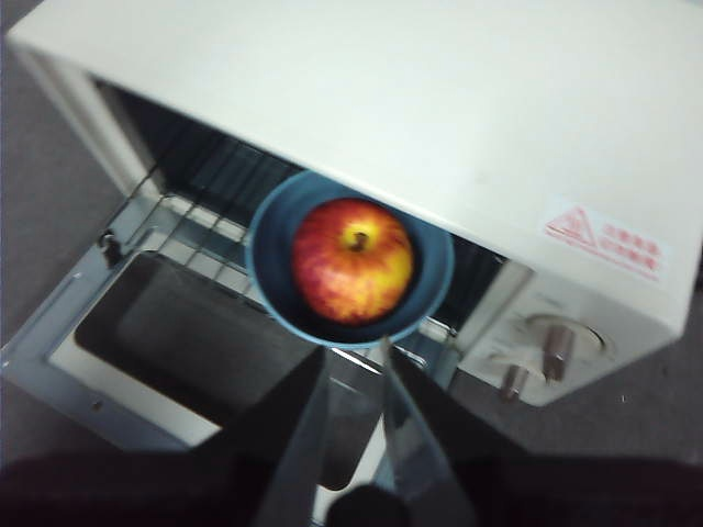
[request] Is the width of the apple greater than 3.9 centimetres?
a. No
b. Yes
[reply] b. Yes
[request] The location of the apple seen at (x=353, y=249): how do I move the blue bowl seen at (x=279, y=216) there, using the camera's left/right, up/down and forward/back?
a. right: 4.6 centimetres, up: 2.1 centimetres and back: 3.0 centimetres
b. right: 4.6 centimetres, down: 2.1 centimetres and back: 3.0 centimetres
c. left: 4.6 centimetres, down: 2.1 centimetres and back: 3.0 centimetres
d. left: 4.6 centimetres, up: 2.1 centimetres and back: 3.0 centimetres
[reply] b. right: 4.6 centimetres, down: 2.1 centimetres and back: 3.0 centimetres
